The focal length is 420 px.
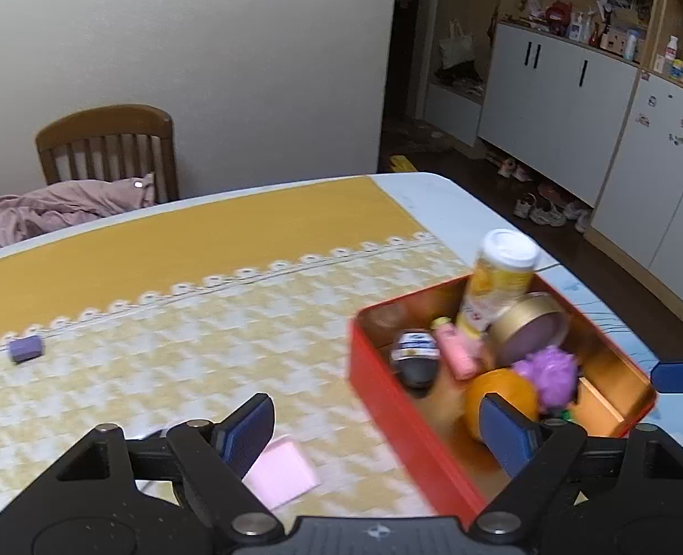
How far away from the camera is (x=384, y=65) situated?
1.24m

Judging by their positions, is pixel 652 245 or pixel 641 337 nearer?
pixel 641 337

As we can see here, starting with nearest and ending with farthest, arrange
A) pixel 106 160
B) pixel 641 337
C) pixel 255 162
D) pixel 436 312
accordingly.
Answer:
1. pixel 436 312
2. pixel 106 160
3. pixel 255 162
4. pixel 641 337

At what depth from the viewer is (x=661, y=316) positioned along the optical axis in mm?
1506

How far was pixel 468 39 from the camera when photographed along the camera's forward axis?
8.707ft

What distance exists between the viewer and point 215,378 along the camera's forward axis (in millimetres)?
327

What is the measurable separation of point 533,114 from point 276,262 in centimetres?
220.4

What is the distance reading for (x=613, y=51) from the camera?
160.2 cm

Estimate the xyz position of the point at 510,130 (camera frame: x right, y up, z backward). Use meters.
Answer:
(1.009, 0.912, -2.294)

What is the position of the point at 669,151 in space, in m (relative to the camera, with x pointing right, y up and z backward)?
(1.441, 0.594, -1.376)

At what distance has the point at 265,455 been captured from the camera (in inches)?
10.72

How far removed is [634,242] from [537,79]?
1.04m

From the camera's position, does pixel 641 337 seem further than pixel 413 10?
No

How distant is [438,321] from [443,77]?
295.7cm

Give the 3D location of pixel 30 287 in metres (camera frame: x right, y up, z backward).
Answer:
(-0.375, -0.006, -0.400)

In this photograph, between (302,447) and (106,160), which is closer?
(302,447)

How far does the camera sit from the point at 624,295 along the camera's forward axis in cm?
161.4

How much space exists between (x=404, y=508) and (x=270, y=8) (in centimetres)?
119.9

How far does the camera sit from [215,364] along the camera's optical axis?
339 millimetres

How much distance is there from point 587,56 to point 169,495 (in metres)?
2.31

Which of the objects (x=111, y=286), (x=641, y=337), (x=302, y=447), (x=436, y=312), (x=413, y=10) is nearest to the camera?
(x=302, y=447)

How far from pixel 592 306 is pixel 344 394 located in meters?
0.31

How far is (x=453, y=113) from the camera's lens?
2737 millimetres
